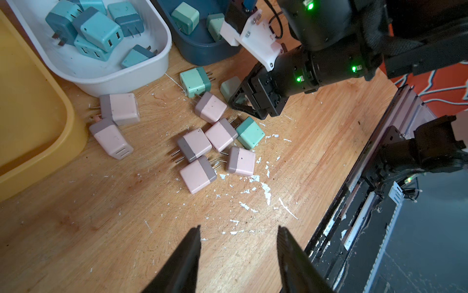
[request] Moving leftward in the image from the light blue plug at (86, 48), is the gripper heading away from or toward the mint green plug at (251, 133)?
[A] away from [B] toward
[reply] A
[request] If a divider were set up midway between the mint green plug at (251, 133) and the light blue plug at (86, 48), which compartment would the mint green plug at (251, 133) end up in, from the camera's view: left or right?
[A] left [B] right
[reply] B
[request] If a scanner read this picture from top to bottom, which of the light blue plug at (86, 48) or the mint green plug at (251, 133) would get scanned first?
[A] the light blue plug [B] the mint green plug
[reply] A
